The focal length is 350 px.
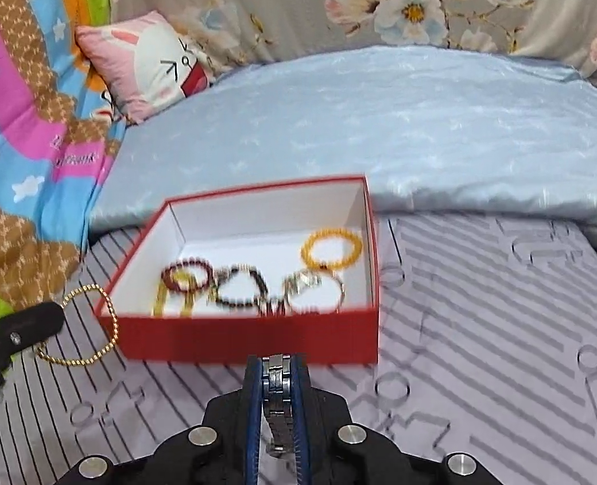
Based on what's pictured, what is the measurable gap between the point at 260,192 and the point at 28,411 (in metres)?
0.34

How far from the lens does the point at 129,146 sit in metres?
0.70

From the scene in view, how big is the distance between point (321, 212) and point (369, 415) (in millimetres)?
226

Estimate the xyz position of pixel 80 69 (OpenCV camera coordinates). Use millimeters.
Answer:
(-564, -483, 739)

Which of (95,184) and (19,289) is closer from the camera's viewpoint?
(19,289)

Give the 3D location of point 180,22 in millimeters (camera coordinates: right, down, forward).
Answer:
(-370, -741, 968)

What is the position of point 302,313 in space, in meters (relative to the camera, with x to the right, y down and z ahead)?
(0.003, 0.045, 0.224)

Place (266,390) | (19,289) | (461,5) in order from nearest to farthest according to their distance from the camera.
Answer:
(266,390)
(19,289)
(461,5)

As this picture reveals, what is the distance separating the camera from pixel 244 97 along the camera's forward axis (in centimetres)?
82.2

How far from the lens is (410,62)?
2.866 ft

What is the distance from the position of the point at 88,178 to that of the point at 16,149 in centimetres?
17.6

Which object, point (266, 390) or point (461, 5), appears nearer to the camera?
point (266, 390)

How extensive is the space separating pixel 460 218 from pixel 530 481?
28.8 cm

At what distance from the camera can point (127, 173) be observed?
1.866 feet

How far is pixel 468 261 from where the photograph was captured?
32.3 centimetres

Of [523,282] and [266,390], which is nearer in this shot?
[266,390]

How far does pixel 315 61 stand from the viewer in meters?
0.98

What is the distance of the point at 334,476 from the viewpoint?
0.06m

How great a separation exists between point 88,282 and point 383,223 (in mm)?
375

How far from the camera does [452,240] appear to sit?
0.35 meters

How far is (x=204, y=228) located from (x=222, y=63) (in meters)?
0.90

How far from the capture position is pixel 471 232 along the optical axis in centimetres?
35.6

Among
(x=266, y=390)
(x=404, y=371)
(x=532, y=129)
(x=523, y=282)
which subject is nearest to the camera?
(x=266, y=390)
